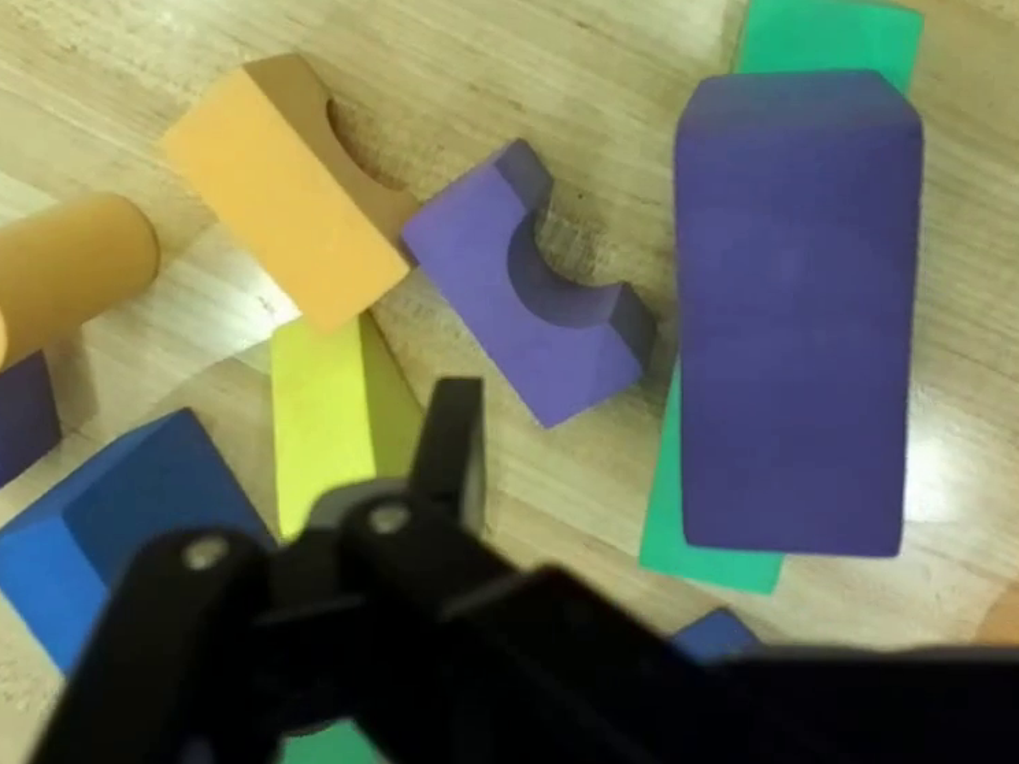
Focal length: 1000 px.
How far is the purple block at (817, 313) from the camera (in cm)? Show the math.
Physical size: about 3.5 cm
Opposite edges: (682, 313), (912, 313)
Size in pixels = 912 - 682 = 230 px
Depth = focal length * physical size / size in pixels = 1000 * 3.5 / 230 = 15.2 cm
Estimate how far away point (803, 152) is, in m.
0.149
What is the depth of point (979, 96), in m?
0.286
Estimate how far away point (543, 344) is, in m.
0.293
